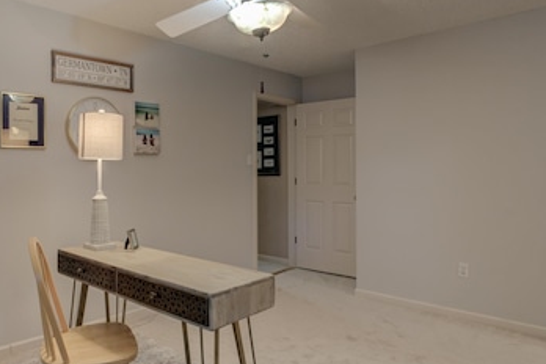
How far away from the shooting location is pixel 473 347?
3.22 m

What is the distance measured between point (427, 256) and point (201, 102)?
2296 mm

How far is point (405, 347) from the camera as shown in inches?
123

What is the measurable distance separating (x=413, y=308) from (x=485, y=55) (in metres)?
2.07

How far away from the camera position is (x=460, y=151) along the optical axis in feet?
12.4

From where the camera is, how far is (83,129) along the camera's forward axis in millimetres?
2079

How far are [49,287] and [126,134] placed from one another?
1.62m

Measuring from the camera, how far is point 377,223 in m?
4.18

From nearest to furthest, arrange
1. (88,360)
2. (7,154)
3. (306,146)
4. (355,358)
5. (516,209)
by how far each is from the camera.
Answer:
1. (88,360)
2. (7,154)
3. (355,358)
4. (516,209)
5. (306,146)

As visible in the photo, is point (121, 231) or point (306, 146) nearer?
point (121, 231)

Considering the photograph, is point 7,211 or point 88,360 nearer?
point 88,360

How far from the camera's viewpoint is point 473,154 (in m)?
3.72

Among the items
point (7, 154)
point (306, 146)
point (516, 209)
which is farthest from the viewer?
point (306, 146)

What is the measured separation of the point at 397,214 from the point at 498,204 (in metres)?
0.73

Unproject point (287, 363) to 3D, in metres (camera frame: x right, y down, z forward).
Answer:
(0.06, 1.09, 2.73)

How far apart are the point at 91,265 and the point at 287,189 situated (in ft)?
11.7

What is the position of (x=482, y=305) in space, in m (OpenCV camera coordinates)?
(1.51, 0.92, 3.72)

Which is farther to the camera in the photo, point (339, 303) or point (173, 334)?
point (339, 303)

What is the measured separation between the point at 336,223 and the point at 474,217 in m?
1.54

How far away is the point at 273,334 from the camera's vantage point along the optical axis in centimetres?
316

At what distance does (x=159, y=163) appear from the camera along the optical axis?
3.47 m

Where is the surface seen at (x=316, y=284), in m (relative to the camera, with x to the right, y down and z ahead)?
(0.38, 1.04, 4.63)

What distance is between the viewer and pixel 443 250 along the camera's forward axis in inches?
152
